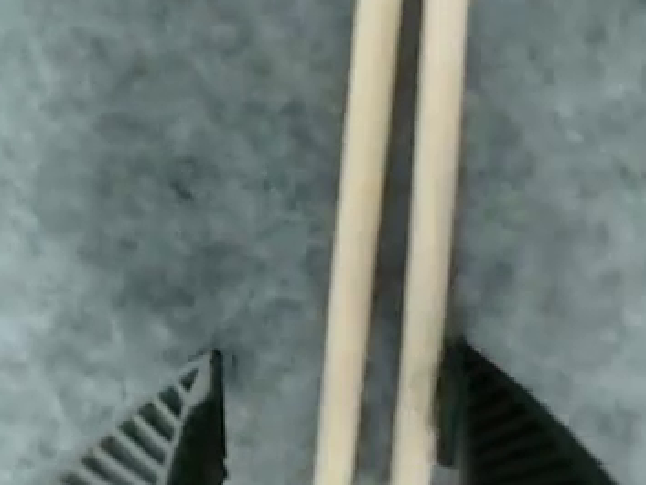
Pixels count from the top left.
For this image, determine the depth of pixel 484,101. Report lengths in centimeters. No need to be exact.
I'd estimate 12cm.
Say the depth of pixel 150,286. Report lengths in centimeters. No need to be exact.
Depth: 12cm.
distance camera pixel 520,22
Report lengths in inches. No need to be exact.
It's about 5in away.
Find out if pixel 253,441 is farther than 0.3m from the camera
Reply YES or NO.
NO
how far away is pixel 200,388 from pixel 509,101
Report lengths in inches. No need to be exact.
Close to 2in.
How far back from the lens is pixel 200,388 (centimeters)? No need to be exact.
I'd say 11cm.
